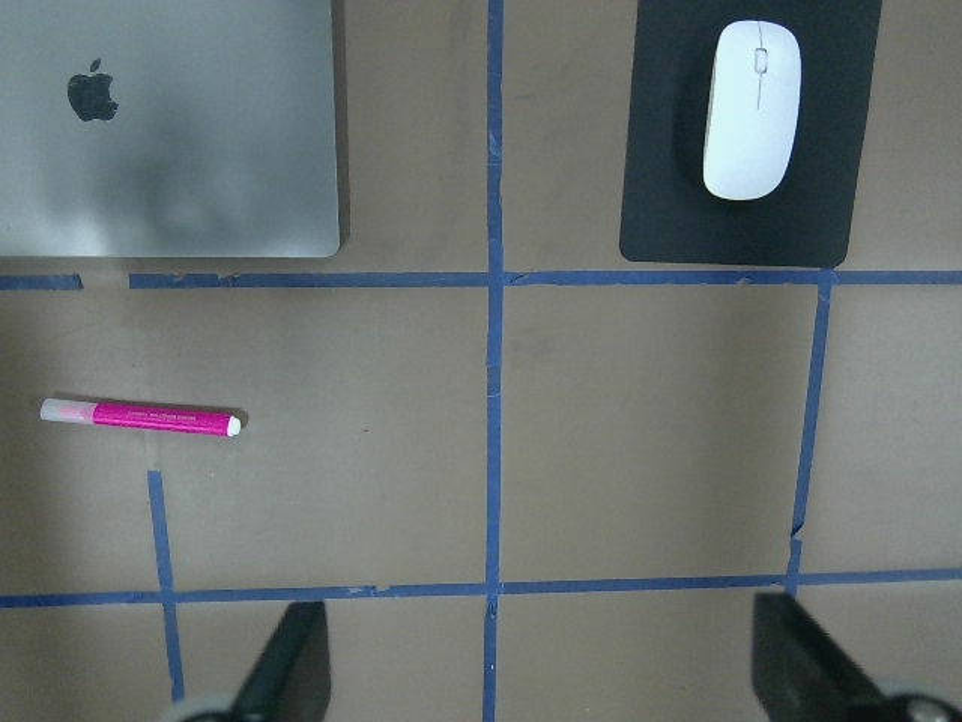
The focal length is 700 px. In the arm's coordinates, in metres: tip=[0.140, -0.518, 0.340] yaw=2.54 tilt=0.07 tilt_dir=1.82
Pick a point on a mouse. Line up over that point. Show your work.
Mouse: at (756, 74)
Spot straight below the gripper: (476, 366)
Gap right in the image ≈ 0.184 m
Gap up in the image ≈ 0.191 m
Image right, in the arm's axes = (cos(yaw), sin(yaw)) = (cos(2.54), sin(2.54)) = (-0.824, 0.566)
Image up, in the arm's axes = (-sin(yaw), cos(yaw)) = (-0.566, -0.824)
Move = gap right × image right + gap up × image up = 0.184 × (-0.824, 0.566) + 0.191 × (-0.566, -0.824) = (-0.260, -0.053) m
New position = tip + move = (0.140, -0.518) + (-0.260, -0.053) = (-0.120, -0.571) m
Length of the move = √((-0.260)² + (-0.053)²) = 0.265 m
Already lined up (within 0.02 m)? 0.265 ≥ 0.02, so no
